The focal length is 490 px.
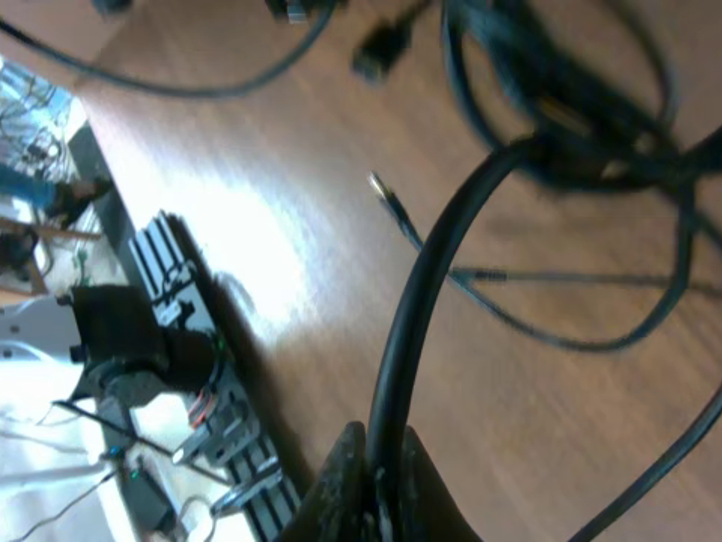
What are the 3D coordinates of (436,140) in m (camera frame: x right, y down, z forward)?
(0.072, -0.123, 0.458)

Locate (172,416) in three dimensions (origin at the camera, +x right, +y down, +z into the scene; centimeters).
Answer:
(-19.5, 15.0, 51.4)

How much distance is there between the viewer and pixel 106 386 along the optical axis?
0.377 meters

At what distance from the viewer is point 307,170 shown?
1.714 feet

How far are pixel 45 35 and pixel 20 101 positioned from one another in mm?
1790

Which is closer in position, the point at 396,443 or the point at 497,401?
the point at 396,443

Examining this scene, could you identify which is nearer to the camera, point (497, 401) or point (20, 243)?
point (497, 401)

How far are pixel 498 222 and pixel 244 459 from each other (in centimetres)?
31.5

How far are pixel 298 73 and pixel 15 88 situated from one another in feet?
7.070

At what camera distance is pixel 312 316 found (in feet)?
1.570

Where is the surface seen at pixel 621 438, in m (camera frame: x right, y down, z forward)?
(0.185, 0.119, 0.335)

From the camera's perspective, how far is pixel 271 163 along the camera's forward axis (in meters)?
0.550

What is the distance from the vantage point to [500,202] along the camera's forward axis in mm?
416

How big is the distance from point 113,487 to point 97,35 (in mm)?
1465

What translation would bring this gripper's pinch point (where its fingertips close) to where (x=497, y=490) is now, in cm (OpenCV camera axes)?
(9.9, 13.2, 27.1)

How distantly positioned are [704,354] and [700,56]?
0.232 metres

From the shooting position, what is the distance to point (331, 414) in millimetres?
445

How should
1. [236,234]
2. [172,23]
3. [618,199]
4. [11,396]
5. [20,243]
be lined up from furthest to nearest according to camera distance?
[20,243]
[172,23]
[236,234]
[618,199]
[11,396]

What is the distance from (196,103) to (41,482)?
4.660 feet

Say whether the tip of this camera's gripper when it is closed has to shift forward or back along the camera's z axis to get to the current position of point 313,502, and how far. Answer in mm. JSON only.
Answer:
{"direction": "back", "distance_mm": 31}

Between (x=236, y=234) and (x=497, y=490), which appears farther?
(x=236, y=234)

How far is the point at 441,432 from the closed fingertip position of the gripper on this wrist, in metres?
0.321

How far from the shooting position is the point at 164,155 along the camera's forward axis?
2.095 ft

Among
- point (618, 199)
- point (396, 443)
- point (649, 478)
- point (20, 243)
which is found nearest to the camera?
point (396, 443)

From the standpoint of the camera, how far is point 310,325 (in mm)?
477

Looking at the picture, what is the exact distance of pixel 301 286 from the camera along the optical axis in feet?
1.615

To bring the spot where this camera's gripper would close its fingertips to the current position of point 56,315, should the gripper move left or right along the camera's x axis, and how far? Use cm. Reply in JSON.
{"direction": "left", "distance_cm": 22.5}
